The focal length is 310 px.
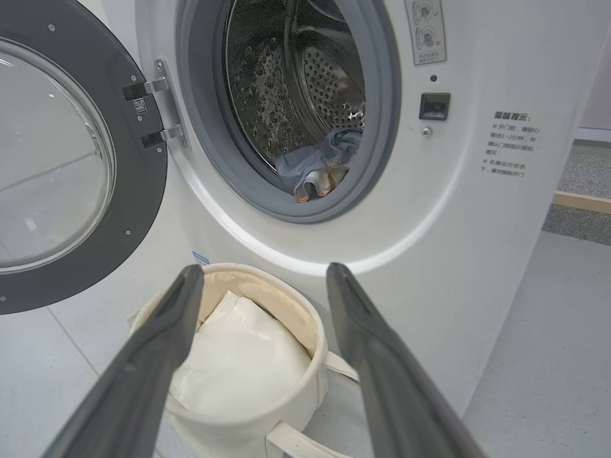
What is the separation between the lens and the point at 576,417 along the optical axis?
48.3 cm

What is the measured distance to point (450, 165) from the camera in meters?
0.268

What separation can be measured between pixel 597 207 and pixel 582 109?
684 millimetres

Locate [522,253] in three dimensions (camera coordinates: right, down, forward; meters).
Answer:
(0.174, 0.020, 0.272)

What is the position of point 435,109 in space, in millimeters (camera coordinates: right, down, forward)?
(102, -95, 260)

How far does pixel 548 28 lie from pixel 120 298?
2.772ft

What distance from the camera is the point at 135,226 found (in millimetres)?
476

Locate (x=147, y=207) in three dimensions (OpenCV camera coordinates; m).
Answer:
(-0.261, -0.036, 0.490)

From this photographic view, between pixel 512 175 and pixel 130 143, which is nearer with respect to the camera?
pixel 512 175

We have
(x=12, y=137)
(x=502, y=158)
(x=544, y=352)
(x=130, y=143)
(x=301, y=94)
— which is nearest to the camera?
(x=502, y=158)

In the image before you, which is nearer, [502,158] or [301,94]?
[502,158]

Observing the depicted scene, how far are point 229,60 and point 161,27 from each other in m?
0.109

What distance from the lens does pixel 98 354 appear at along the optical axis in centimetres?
57.4

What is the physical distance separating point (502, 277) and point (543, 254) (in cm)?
55.4

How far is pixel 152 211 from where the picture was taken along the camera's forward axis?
0.499m

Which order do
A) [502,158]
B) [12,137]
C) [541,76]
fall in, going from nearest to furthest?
[541,76], [502,158], [12,137]

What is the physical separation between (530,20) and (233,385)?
0.520 m

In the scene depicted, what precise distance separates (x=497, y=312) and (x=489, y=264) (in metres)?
0.056

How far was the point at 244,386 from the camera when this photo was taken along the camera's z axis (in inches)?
18.57

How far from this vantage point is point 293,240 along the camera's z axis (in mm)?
466

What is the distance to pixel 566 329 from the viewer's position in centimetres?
59.1

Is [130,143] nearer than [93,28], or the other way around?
[93,28]

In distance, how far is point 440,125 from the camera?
0.868 feet
